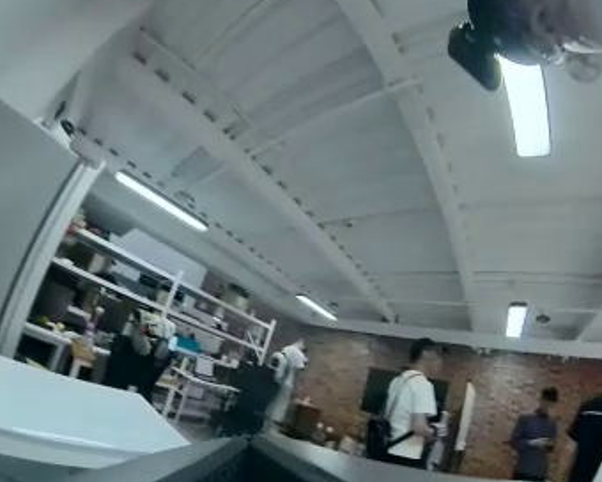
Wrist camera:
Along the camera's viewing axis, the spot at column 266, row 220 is 3.5 m out.
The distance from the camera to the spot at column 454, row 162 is 2.0 m.
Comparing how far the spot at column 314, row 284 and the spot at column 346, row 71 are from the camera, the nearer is the spot at column 346, row 71.
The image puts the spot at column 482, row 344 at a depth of 3.9 m.
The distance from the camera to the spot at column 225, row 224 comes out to 4.0 m.
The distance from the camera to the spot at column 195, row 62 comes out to 1.8 m.
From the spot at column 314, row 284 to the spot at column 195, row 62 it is 4.0 m.
